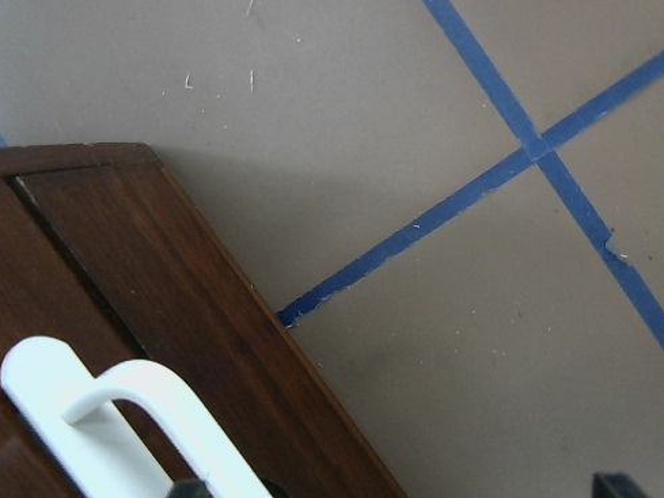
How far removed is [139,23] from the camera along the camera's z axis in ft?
1.09

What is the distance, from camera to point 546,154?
0.29m

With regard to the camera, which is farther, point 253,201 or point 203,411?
point 253,201

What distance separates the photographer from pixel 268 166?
0.33 m

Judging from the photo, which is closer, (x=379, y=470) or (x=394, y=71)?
(x=394, y=71)

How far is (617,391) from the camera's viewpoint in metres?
0.31

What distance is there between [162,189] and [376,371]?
0.481ft

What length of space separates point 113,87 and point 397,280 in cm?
18.3

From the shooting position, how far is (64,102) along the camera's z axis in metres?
0.35

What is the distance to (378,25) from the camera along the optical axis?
30.2 cm

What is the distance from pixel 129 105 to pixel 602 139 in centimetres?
24.1

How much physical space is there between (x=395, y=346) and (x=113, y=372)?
180 mm

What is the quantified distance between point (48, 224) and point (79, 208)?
0.070 ft

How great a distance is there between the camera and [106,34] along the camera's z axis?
13.24 inches

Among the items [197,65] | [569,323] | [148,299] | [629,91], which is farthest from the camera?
[197,65]

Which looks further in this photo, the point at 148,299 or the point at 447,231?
the point at 447,231

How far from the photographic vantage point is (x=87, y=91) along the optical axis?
1.133 feet

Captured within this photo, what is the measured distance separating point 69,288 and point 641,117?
251mm

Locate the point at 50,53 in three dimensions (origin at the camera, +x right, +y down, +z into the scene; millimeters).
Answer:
(-152, -106, 346)

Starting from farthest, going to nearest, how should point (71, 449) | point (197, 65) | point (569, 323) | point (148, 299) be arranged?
point (197, 65)
point (569, 323)
point (148, 299)
point (71, 449)

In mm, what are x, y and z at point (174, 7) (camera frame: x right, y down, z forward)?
(-80, -123, 325)

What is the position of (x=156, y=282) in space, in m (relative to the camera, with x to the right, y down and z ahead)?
(-0.073, 0.014, 0.266)

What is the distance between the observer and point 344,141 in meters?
0.32
